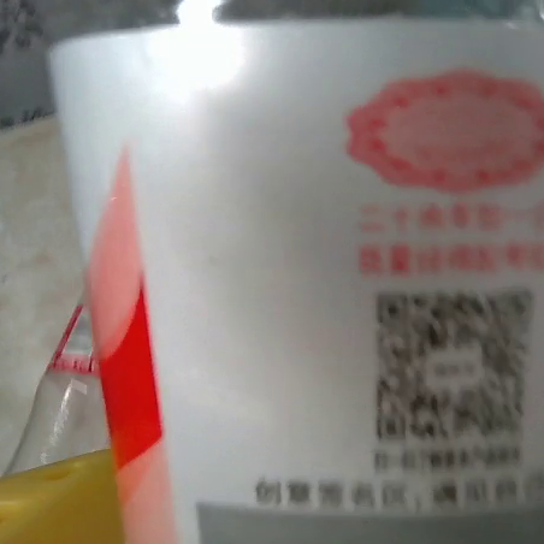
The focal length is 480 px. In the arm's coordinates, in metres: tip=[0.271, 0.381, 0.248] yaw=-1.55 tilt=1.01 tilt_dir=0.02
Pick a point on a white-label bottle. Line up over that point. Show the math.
White-label bottle: pixel (378, 301)
Going straight down, the gripper lands at: (345, 472)
Gap right in the image ≈ 0.003 m
Gap up in the image ≈ 0.005 m
Image right, in the arm's axes = (cos(yaw), sin(yaw)) = (cos(-1.55), sin(-1.55)) = (0.021, -1.000)
Image up, in the arm's axes = (-sin(yaw), cos(yaw)) = (1.000, 0.021)
Move = gap right × image right + gap up × image up = 0.003 × (0.021, -1.000) + 0.005 × (1.000, 0.021) = (0.005, -0.003) m
Target = tip + move = (0.271, 0.381) + (0.005, -0.003) = (0.276, 0.378) m
Distance to move = √(0.005² + (-0.003)²) = 0.006 m
Already lined up (within 0.02 m)? 0.006 < 0.02, so yes
